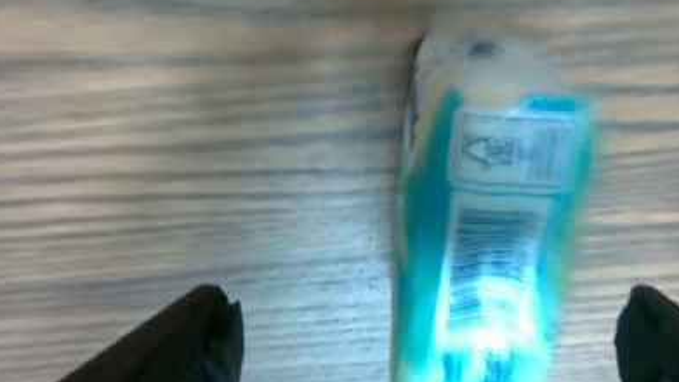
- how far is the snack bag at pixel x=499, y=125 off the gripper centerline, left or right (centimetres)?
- Right by 1.5 cm
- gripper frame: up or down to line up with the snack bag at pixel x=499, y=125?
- Up
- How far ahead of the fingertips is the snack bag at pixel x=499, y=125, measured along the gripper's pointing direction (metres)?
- Approximately 0.006 m
